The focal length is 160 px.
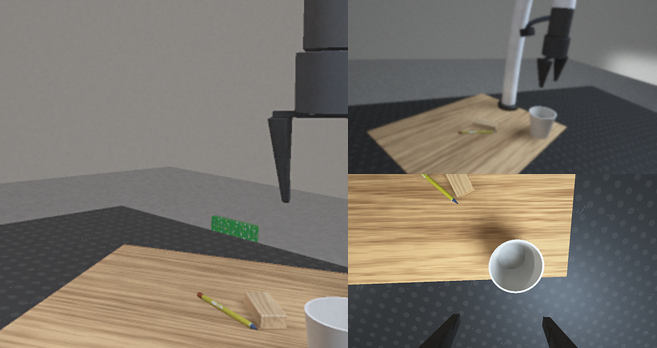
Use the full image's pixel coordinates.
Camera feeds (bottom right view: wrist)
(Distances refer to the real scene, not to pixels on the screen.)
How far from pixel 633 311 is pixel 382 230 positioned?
57.1 centimetres

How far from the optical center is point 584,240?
319 millimetres

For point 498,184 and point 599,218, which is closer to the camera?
point 498,184

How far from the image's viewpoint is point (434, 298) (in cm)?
33.8

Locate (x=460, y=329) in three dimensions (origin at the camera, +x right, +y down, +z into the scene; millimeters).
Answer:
(-98, 157, 360)

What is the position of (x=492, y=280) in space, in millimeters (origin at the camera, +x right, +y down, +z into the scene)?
(-15, 30, 245)

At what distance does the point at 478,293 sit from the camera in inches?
13.35

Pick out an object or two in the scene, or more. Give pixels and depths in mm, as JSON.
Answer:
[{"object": "cup", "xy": [516, 266], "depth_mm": 320}, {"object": "pen", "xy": [439, 187], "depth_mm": 274}]

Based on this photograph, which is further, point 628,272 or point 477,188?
point 628,272

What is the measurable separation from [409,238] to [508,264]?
201 millimetres

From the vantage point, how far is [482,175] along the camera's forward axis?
27.8 cm

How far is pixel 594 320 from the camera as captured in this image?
36.9 centimetres

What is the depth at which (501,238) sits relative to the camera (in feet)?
1.012

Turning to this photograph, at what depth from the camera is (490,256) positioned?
0.317 meters

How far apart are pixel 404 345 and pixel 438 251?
249 mm

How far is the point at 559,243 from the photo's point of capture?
31.6 centimetres

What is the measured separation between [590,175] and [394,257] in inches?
16.12

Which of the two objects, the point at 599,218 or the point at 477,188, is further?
the point at 599,218
